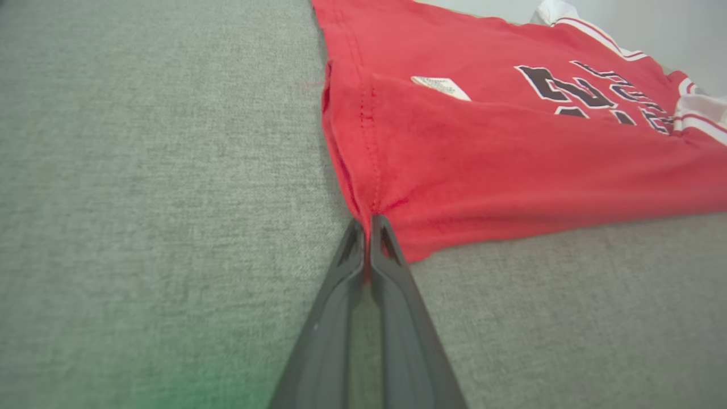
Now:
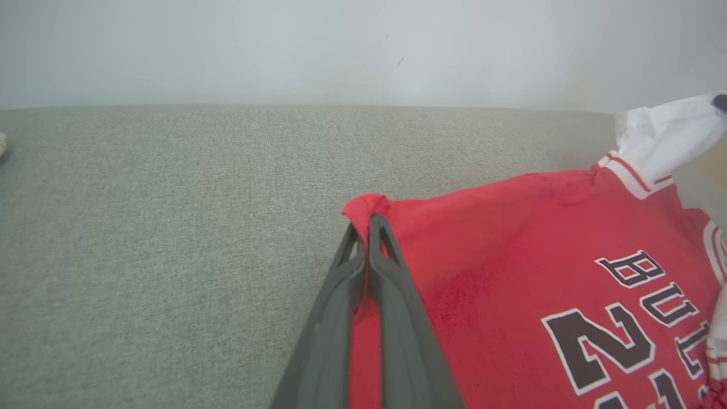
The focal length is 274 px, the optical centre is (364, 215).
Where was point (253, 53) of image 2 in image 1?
out of view
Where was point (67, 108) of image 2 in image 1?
out of view
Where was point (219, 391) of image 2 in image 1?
[219, 98]
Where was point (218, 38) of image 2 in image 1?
out of view
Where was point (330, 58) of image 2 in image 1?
out of view
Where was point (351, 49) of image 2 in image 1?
out of view
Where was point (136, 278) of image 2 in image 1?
[153, 26]
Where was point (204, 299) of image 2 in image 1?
[214, 46]
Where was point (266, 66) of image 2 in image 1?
out of view
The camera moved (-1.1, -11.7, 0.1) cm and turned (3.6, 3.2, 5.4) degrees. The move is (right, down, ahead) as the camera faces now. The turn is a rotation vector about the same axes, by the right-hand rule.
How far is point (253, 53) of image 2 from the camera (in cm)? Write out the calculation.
Same point in image 1: out of view, so can't triangulate
Estimated depth: about 37.2 cm
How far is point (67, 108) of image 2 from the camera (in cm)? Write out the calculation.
Same point in image 1: out of view, so can't triangulate
Estimated depth: about 23.4 cm
